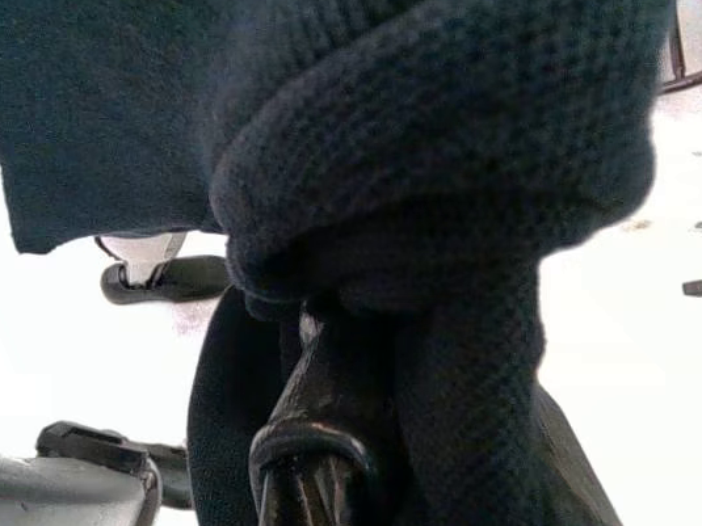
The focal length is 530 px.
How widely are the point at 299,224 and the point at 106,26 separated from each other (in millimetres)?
54

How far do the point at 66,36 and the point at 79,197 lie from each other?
0.039 metres

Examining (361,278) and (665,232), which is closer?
(361,278)

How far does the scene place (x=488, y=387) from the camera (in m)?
0.053

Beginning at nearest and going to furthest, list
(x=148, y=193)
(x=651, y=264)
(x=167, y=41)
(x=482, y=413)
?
1. (x=482, y=413)
2. (x=167, y=41)
3. (x=148, y=193)
4. (x=651, y=264)

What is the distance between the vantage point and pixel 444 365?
0.054 metres

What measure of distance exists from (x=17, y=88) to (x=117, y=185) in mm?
26

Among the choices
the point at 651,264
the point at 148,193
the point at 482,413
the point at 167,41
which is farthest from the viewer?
the point at 651,264

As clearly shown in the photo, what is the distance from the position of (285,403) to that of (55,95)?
0.258ft

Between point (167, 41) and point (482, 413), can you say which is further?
point (167, 41)

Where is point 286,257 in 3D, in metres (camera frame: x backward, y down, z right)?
(-0.061, -0.001, -0.007)

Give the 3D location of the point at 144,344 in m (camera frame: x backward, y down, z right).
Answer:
(-0.730, 0.114, -0.289)

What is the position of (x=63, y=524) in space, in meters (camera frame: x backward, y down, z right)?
(-0.298, 0.151, -0.166)

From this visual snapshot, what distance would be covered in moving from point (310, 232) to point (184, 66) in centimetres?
3.7

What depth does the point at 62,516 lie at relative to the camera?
297 millimetres

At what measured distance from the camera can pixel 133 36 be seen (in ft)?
0.264

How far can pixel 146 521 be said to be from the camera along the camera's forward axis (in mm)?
416

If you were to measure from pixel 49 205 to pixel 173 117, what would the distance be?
5.0cm

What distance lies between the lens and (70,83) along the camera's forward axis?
0.096m

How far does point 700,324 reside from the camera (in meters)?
0.792

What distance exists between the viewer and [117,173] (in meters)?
0.110

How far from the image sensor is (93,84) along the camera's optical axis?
9.3 centimetres
